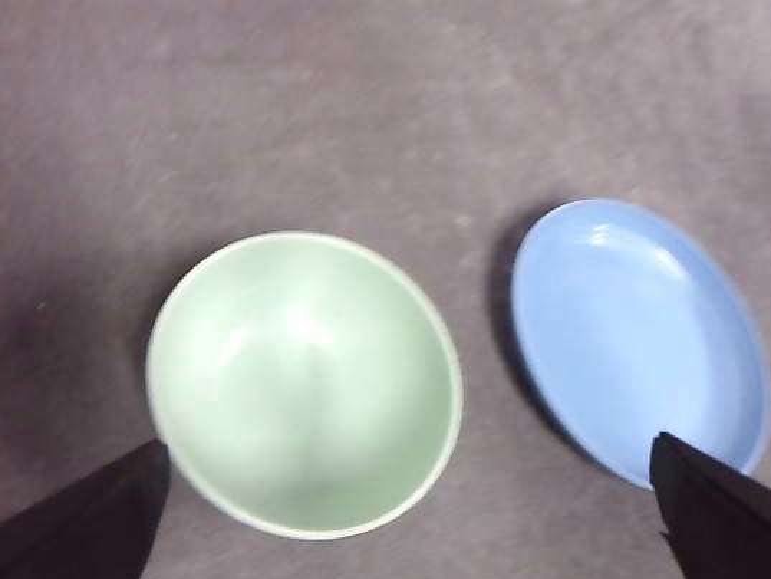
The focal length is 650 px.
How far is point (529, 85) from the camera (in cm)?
51.6
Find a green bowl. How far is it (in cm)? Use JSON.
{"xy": [305, 380], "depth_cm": 33.1}
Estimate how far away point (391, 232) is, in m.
0.398
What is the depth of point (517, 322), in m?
0.381
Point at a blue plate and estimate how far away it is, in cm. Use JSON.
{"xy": [639, 341], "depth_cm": 44.0}
